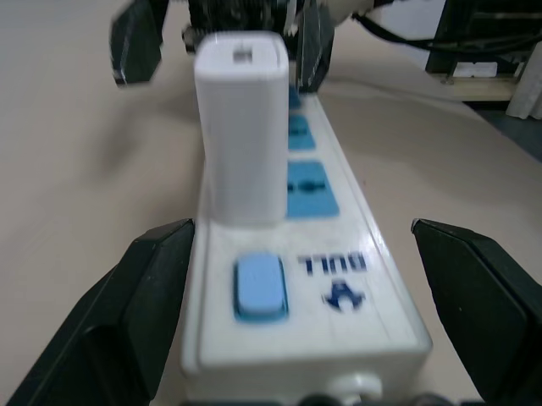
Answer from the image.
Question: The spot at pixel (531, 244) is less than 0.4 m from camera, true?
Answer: yep

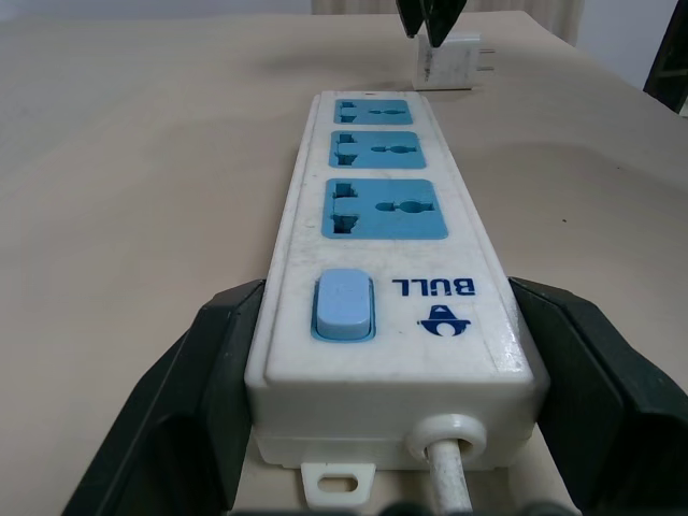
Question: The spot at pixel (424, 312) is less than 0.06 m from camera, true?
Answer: nope

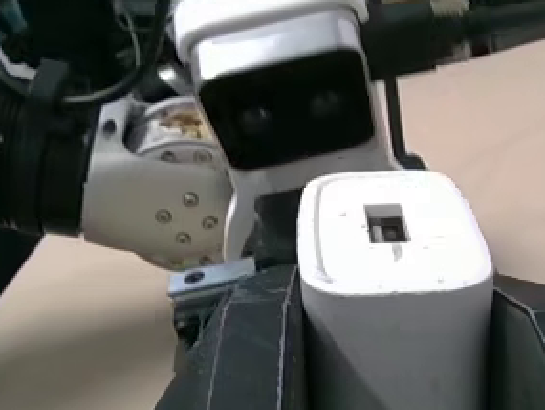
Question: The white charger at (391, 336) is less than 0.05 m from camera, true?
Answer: nope

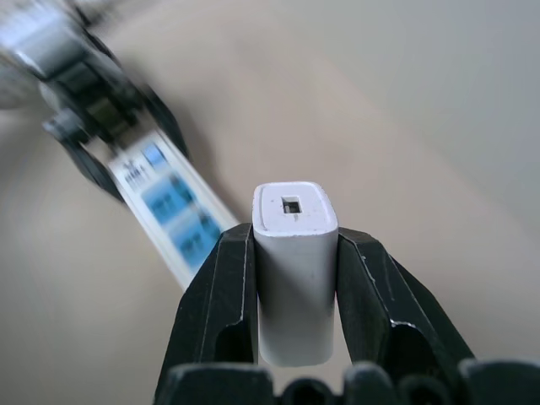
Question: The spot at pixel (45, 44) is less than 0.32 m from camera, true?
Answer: yep

